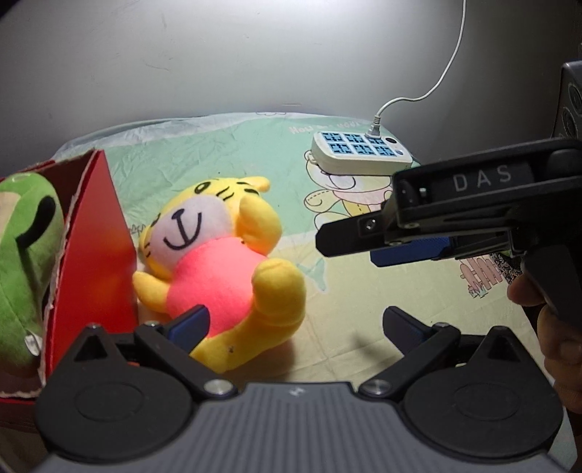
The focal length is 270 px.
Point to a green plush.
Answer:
[26, 255]

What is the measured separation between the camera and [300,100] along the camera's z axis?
1.702 ft

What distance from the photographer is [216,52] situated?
0.399 m

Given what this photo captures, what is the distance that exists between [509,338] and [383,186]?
0.360 meters

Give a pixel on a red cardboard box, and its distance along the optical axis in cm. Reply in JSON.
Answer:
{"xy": [95, 237], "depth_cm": 13.9}

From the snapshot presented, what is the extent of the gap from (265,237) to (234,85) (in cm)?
41.7

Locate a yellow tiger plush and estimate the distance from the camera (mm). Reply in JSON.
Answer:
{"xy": [218, 262], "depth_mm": 180}

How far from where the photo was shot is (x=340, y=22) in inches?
15.73

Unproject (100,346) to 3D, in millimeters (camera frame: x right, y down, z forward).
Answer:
(-70, 36, 70)

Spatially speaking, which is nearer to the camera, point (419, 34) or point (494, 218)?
point (494, 218)

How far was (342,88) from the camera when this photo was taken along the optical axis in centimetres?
51.7

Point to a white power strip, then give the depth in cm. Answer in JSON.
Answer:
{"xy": [360, 151], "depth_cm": 40.4}

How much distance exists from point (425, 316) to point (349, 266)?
9.9 centimetres

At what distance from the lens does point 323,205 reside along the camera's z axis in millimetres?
350

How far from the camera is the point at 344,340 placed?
0.744 feet

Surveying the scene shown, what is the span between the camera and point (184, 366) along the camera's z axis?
67mm

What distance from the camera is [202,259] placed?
0.182 m

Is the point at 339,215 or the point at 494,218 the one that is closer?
the point at 494,218

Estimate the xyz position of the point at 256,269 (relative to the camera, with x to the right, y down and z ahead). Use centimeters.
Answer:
(-2.4, 1.5, 15.2)

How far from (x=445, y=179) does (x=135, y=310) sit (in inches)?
9.55

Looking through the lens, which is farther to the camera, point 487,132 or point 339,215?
point 487,132
